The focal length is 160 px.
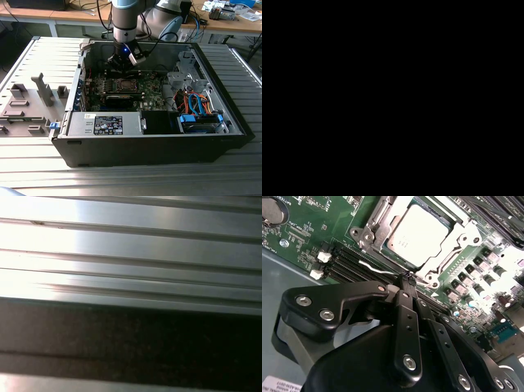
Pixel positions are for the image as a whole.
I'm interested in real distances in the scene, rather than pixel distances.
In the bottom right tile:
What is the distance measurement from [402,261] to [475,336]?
0.463 ft

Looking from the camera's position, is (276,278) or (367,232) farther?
(276,278)

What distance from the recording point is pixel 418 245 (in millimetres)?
142

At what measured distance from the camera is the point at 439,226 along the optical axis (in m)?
0.13

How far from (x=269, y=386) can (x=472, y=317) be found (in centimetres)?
19.5

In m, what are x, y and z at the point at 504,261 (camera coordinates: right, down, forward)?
(0.108, -0.031, 0.155)

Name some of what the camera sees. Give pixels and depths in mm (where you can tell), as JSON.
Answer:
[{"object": "thin wire locking lever", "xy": [372, 268]}, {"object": "silvery cpu cover", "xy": [377, 226], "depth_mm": 138}]

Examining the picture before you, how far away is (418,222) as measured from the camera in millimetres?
133

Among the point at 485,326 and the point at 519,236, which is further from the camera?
the point at 485,326

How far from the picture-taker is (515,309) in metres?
0.18

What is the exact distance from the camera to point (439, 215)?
134 millimetres

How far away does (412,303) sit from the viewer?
117mm

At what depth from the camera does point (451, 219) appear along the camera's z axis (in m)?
0.13

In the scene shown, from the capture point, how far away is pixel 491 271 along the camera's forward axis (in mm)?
161

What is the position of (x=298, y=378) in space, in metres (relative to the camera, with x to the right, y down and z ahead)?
(-0.058, 0.052, 0.097)

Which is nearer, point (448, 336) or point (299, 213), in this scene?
point (448, 336)

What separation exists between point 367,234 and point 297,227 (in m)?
0.07
